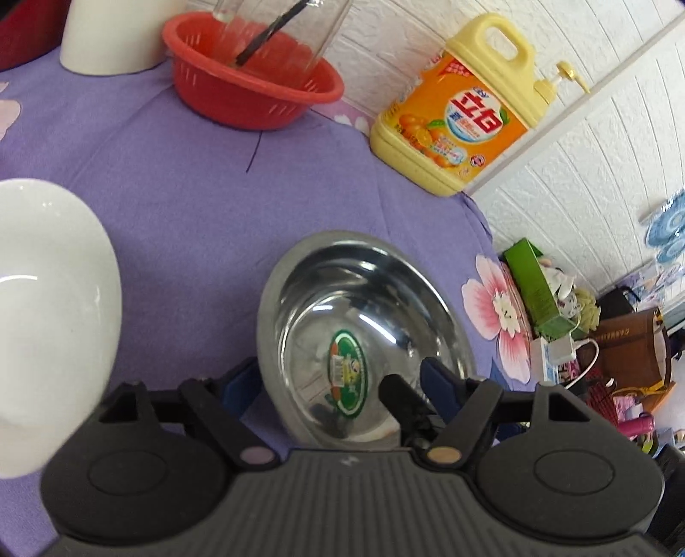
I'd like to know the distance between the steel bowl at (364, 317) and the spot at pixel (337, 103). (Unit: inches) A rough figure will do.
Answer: 13
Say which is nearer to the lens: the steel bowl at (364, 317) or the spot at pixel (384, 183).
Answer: steel bowl at (364, 317)
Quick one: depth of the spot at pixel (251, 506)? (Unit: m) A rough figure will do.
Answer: 0.04
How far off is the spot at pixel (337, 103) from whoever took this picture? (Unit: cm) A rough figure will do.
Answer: 37
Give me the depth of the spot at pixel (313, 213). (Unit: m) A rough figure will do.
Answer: 0.25
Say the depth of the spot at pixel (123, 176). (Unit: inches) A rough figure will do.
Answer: 6
